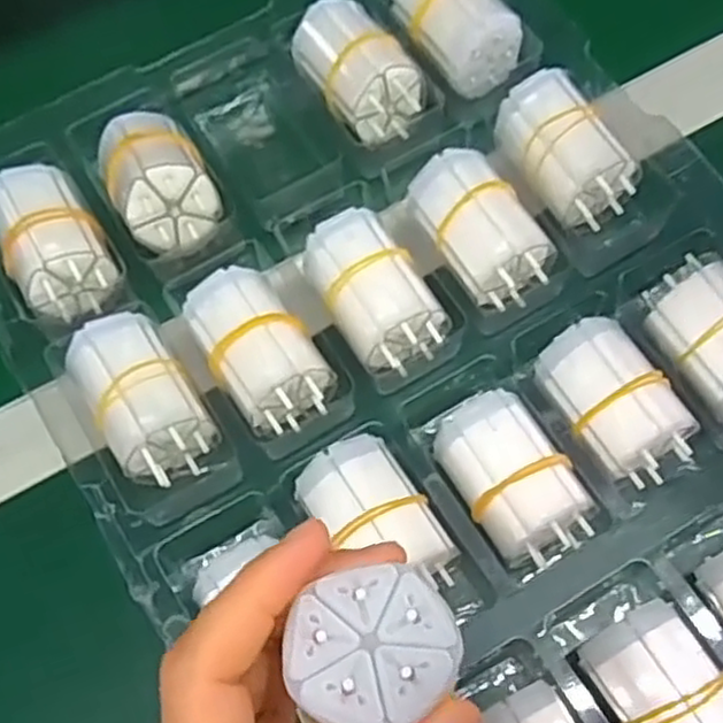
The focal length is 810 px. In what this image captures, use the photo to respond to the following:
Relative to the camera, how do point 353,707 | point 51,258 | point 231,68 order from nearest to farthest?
point 353,707 → point 51,258 → point 231,68

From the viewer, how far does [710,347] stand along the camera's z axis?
30.7cm

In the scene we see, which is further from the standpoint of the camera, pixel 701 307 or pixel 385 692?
pixel 701 307

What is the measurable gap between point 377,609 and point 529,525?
119 millimetres

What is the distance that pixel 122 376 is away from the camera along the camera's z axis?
1.038ft

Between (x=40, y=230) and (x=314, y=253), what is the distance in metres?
0.112

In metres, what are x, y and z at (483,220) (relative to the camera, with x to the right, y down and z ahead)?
(0.050, -0.052, 0.336)

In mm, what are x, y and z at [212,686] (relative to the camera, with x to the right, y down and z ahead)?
(-32, 69, 162)

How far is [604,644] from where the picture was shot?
0.847 feet

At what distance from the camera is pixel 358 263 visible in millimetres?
330

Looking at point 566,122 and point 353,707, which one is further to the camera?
point 566,122

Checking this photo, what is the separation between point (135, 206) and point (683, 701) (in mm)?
281

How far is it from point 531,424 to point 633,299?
0.084 m

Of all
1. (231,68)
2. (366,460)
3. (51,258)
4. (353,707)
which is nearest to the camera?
(353,707)

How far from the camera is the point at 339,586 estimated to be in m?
0.176

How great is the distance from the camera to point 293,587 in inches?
6.94

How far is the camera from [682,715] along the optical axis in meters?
0.240

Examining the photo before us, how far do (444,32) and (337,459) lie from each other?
8.34 inches

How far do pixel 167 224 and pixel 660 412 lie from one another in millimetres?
214

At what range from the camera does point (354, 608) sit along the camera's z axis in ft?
0.569

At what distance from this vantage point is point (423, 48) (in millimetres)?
411

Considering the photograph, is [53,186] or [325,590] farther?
[53,186]

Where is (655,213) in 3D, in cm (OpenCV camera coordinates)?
(13.1, -6.1, 36.7)
